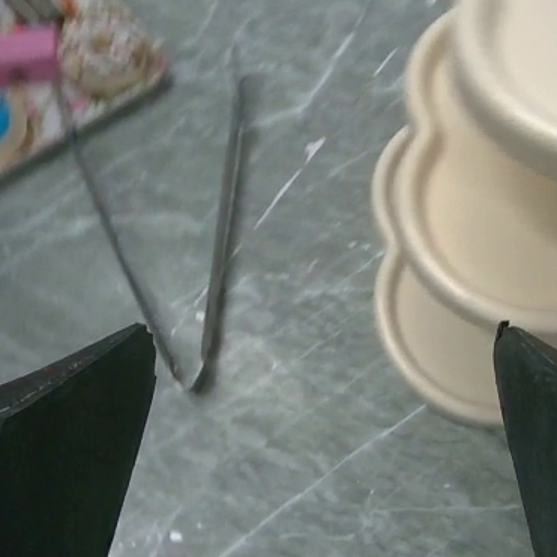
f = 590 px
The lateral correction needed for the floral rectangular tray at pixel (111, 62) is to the left.
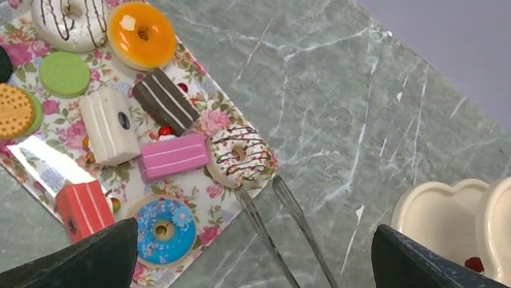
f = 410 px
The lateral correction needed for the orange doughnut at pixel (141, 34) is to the left.
